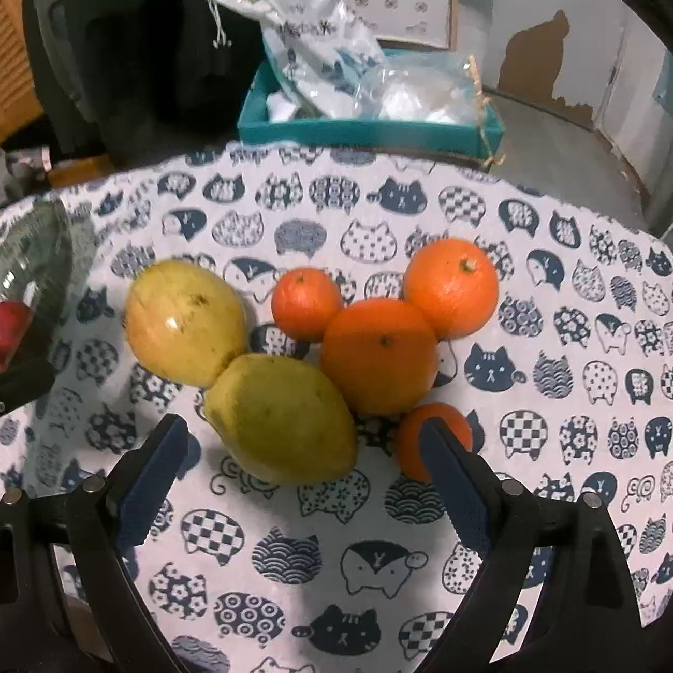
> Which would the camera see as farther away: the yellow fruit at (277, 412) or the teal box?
teal box
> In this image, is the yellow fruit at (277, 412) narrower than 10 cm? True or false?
True.
